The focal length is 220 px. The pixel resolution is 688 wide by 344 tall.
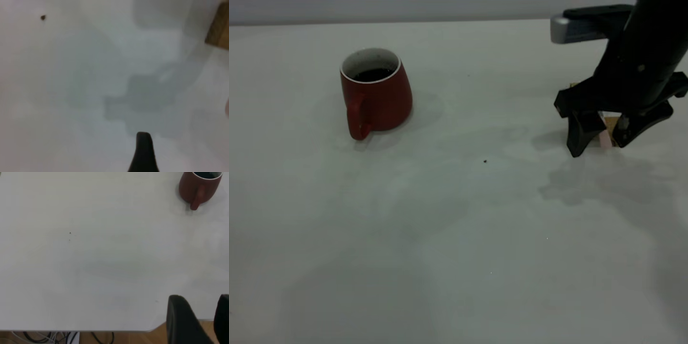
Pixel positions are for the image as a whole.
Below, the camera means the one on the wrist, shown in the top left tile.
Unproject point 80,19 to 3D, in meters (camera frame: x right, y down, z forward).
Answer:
(-0.025, -0.054, 0.174)

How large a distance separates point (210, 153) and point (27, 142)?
0.534 feet

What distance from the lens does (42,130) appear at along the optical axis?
20.0 centimetres

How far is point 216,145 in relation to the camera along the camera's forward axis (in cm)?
18.3

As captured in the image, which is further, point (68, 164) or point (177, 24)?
point (68, 164)

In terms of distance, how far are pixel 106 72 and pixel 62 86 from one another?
40 millimetres

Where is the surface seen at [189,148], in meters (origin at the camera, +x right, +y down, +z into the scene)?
(0.065, 0.052, 0.186)

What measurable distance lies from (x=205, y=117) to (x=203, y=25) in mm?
73

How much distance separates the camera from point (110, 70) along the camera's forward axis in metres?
0.182

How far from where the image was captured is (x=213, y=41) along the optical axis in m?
0.155

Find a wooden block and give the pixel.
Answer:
(219, 31)

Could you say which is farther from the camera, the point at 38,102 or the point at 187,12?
the point at 38,102

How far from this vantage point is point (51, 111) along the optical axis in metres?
0.195

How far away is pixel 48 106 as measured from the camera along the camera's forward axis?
19.4 centimetres

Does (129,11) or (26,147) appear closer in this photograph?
(129,11)

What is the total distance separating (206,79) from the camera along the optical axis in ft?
0.568

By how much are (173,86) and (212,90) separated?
0.099 ft

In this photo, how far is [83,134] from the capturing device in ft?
0.642
